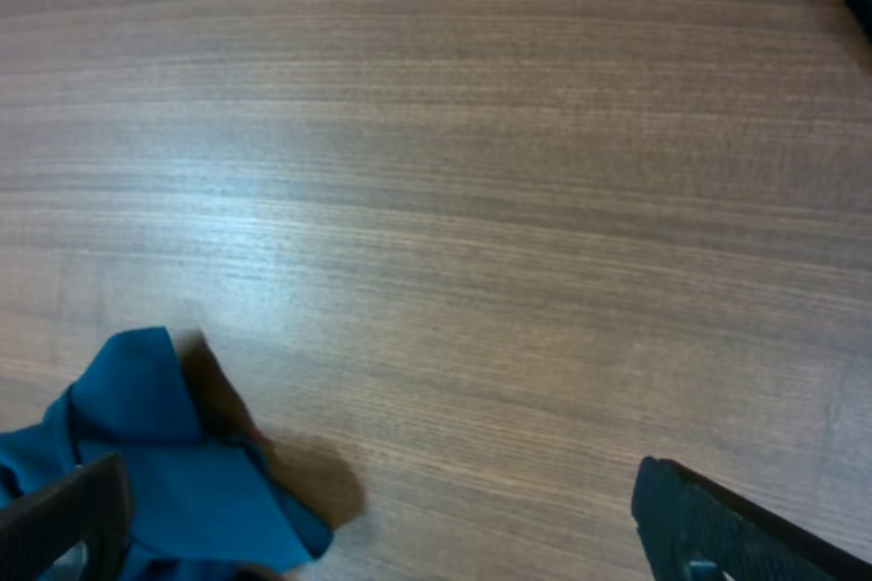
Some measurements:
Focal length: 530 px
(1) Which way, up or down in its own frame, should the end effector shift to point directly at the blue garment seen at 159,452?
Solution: Down
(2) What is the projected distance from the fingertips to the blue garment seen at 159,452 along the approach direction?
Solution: About 0.171 m
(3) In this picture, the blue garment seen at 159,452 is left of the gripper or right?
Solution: Left
